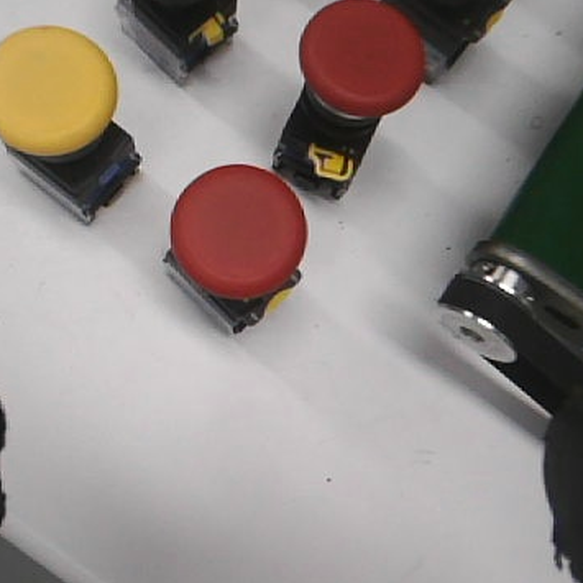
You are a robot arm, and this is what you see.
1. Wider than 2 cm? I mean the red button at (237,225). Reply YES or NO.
YES
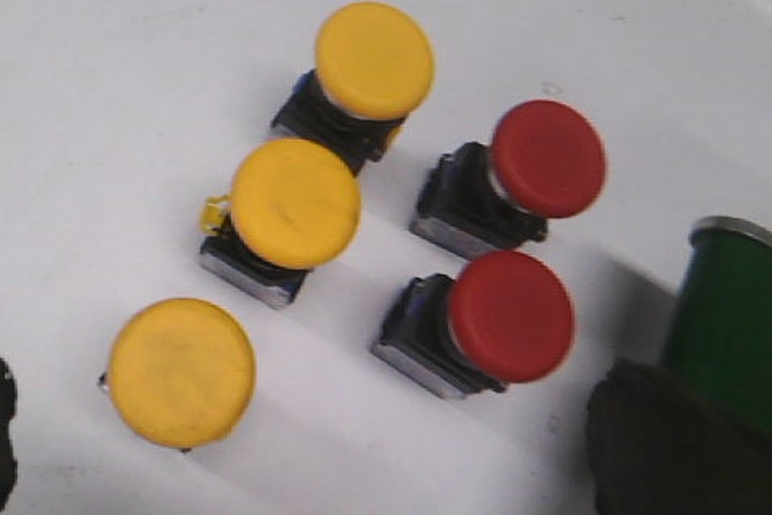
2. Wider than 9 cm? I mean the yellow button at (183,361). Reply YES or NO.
NO
